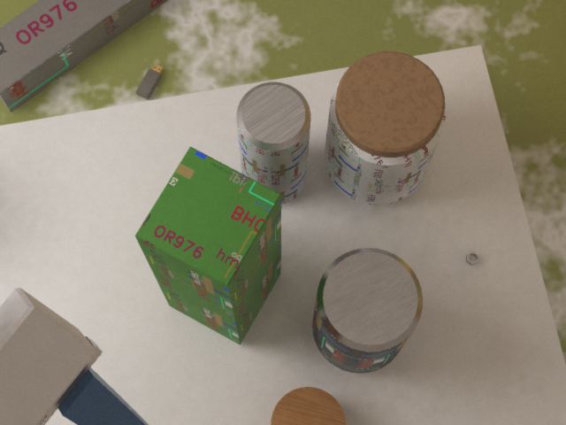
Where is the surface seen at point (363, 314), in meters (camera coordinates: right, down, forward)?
(0.055, 0.071, 0.710)

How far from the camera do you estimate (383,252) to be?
724 millimetres

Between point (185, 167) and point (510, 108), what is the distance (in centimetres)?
35.3

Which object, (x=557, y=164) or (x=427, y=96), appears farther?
(x=557, y=164)

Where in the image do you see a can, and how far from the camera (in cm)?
(365,309), 71.1 cm

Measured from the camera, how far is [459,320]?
2.691 ft

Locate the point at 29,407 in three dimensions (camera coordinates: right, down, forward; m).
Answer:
(-0.112, 0.086, 0.452)

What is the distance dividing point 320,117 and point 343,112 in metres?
0.13

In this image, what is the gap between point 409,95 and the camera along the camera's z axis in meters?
0.75

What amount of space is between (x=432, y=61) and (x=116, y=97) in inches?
10.75

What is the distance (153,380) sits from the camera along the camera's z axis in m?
0.81

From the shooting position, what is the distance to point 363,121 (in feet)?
2.43

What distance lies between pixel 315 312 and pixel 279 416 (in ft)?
0.28

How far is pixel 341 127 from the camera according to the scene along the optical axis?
747mm

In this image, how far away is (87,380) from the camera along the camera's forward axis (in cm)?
46.5

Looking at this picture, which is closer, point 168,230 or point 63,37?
point 168,230

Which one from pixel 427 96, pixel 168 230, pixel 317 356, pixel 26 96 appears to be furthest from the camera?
pixel 26 96

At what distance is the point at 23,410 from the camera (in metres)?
0.45
